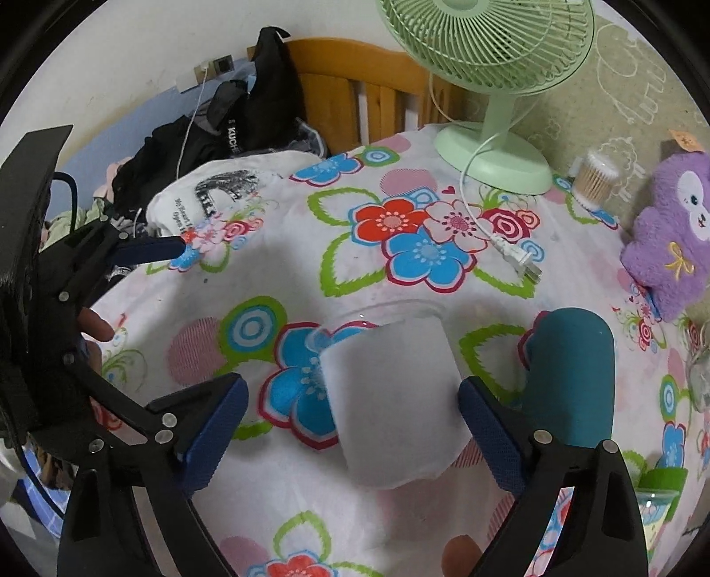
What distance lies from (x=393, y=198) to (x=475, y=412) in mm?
225

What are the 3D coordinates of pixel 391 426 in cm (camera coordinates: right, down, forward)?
(1.5, 4.9, 10.1)

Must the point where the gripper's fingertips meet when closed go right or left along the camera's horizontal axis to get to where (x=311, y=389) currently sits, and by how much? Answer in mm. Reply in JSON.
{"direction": "left", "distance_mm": 28}

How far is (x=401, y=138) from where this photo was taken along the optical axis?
33.0 cm

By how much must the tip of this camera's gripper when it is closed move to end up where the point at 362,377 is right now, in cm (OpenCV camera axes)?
(0.3, -0.6, -2.0)

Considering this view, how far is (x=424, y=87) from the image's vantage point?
0.359m

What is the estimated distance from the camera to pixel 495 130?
0.862 ft

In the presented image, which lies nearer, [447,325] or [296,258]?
[447,325]

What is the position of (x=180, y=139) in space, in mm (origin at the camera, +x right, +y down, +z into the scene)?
(-612, -579, 692)

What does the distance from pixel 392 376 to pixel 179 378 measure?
6.61 inches

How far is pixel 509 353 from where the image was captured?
17.1 cm

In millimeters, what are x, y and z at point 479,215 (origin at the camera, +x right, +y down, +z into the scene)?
(126, -87, 243)

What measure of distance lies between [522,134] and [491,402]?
443mm

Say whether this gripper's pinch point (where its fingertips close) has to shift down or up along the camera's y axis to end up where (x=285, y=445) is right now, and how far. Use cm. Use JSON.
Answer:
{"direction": "down", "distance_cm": 5.2}

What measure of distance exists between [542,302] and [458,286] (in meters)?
0.078

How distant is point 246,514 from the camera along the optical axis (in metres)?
0.125

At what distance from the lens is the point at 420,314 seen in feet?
0.630

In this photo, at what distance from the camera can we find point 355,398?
0.110 m

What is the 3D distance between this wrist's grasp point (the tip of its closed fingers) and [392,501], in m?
0.084

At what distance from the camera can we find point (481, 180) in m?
0.272

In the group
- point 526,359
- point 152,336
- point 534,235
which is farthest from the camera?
point 534,235

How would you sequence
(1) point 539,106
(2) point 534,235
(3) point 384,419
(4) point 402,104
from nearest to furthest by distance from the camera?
(3) point 384,419, (2) point 534,235, (1) point 539,106, (4) point 402,104

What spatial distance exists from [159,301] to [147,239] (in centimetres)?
9.1

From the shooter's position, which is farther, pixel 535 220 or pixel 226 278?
pixel 535 220

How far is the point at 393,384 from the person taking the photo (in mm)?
105

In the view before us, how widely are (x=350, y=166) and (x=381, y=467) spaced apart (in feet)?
0.993

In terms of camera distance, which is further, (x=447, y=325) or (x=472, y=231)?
(x=472, y=231)
